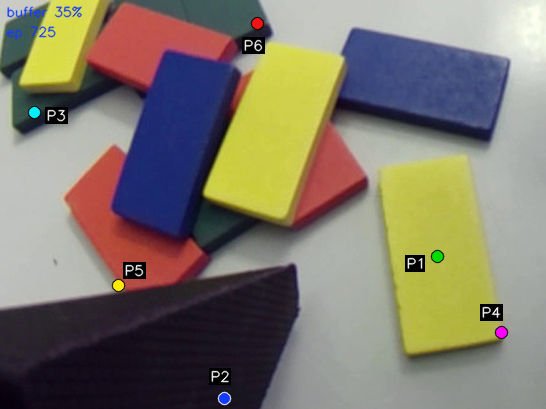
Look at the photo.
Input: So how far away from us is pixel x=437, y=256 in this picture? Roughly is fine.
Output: 5 inches
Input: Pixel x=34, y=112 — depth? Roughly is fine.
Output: 6 inches
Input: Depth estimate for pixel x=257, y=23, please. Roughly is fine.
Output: 6 inches
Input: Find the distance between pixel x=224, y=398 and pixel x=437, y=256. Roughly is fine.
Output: 2 inches
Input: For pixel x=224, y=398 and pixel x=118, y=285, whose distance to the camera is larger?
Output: pixel x=118, y=285
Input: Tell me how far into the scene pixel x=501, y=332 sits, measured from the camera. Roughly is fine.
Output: 4 inches
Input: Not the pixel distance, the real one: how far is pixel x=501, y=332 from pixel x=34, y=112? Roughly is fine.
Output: 6 inches
